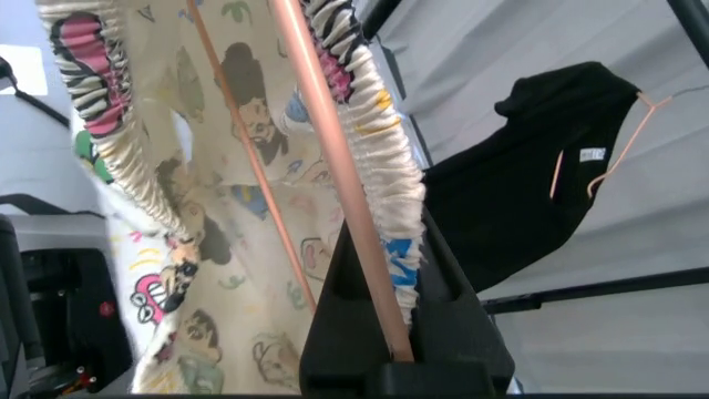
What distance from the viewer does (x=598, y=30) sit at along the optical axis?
1082 millimetres

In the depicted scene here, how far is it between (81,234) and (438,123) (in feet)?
4.64

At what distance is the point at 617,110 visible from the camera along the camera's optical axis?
49.7cm

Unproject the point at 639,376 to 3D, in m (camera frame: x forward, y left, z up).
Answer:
(1.099, -0.903, -0.553)

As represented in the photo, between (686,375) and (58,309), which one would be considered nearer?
(58,309)

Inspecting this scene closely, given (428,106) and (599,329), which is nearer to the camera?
(599,329)

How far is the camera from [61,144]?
3.298 feet

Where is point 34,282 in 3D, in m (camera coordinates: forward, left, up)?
(0.717, 0.649, -0.168)

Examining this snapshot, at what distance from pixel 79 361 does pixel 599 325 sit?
145.9cm

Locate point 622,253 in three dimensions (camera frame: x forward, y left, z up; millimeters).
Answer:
(1076, -827, -163)

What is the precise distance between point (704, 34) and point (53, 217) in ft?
3.97

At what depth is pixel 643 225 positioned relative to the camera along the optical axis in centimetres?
102.1

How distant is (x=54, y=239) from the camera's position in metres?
0.73

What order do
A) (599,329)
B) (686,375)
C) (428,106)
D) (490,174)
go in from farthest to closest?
1. (428,106)
2. (599,329)
3. (686,375)
4. (490,174)

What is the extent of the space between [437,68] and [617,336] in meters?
1.20

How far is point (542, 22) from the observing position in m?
1.22

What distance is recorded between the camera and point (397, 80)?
179.5 centimetres

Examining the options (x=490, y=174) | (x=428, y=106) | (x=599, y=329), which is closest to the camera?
(x=490, y=174)

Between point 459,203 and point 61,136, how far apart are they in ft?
3.64

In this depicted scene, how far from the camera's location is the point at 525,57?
1.30 m

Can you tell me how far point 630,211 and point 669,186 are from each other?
117 mm

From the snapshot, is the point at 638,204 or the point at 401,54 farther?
the point at 401,54

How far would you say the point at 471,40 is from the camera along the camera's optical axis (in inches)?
55.44
